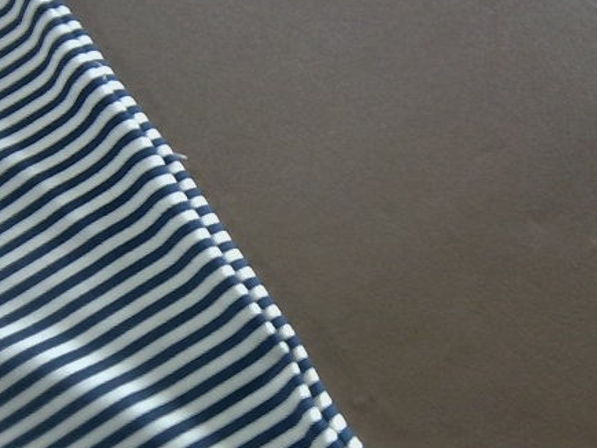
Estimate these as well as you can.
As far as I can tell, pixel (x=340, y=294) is 17 centimetres from the camera.
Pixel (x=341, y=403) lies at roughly 16 centimetres from the camera.
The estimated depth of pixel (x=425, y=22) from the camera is 18 centimetres.
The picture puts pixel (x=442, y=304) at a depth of 16 centimetres.
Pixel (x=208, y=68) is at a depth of 19 centimetres.
